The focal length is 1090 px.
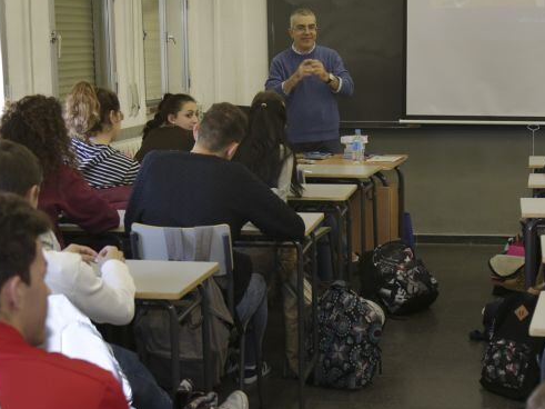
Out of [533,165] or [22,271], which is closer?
[22,271]

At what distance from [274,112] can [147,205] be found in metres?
1.36

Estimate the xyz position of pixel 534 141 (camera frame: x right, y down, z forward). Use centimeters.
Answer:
(196, -47, 802)

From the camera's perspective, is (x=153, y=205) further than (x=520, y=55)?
No

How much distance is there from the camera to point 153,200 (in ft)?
14.2

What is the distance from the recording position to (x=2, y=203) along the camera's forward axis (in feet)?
5.94

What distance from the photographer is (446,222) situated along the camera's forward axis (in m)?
8.36

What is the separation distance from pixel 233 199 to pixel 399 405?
1.12 m

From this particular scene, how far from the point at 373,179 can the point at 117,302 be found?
3986mm

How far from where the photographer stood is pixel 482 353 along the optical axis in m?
5.23

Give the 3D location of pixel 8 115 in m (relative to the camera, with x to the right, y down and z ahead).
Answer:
(-1.07, -0.36, 4.55)

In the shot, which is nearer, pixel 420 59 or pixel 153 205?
pixel 153 205

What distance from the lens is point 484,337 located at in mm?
5454

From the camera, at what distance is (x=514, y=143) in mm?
8084

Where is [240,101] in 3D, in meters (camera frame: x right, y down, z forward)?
(-0.25, -0.80, 8.58)

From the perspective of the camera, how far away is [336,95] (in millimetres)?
7549

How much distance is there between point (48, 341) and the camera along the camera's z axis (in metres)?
2.47

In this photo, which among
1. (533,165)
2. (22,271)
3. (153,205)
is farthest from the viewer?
(533,165)

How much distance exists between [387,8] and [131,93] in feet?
6.97

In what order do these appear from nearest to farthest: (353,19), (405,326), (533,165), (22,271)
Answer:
(22,271) → (405,326) → (533,165) → (353,19)

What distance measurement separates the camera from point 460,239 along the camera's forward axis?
8340mm

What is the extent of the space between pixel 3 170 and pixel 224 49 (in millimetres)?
5402

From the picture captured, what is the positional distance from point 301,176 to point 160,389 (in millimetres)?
2438
